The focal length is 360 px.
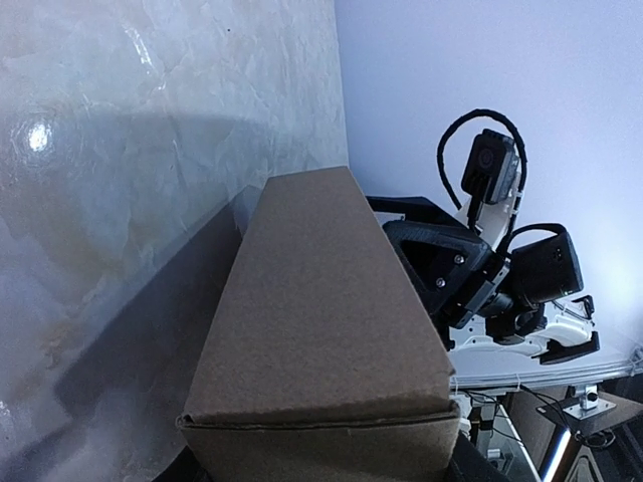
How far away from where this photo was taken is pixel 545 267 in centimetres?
27.2

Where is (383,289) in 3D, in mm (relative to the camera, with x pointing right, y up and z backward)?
(15, -12, -89)

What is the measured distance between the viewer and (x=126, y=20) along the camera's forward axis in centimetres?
10.8

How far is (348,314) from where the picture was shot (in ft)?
0.266

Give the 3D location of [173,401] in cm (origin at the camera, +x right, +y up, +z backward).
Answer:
(-6.7, -7.1, -13.8)

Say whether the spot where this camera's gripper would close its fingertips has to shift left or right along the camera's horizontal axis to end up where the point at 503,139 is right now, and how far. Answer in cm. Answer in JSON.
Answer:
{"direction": "right", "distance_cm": 13.1}

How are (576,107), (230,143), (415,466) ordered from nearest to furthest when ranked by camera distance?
(415,466)
(230,143)
(576,107)

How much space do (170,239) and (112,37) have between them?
3.50 inches

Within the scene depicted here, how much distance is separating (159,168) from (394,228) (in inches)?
5.86

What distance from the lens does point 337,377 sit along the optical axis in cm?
6.3

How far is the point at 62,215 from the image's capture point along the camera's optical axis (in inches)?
3.54

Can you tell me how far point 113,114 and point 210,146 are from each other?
7.2 centimetres

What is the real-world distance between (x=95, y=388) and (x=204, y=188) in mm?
111

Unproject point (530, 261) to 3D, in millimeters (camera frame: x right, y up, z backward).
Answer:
(189, -18, -285)

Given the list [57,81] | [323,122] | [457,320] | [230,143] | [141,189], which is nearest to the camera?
[57,81]

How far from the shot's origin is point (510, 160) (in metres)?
0.230

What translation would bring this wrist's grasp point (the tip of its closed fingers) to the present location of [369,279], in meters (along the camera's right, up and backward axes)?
(0.011, 0.041, 0.000)

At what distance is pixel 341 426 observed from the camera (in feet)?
0.187

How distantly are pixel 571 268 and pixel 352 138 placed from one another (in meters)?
0.498

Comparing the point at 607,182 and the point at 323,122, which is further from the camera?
the point at 607,182

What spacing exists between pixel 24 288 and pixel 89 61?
0.259 ft

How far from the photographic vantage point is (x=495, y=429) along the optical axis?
2.433 feet

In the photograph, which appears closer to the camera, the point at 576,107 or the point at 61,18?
the point at 61,18

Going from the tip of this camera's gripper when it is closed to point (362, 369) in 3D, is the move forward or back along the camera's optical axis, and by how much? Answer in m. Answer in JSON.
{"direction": "back", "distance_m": 0.029}

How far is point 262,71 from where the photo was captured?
246 millimetres

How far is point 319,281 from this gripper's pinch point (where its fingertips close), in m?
0.040
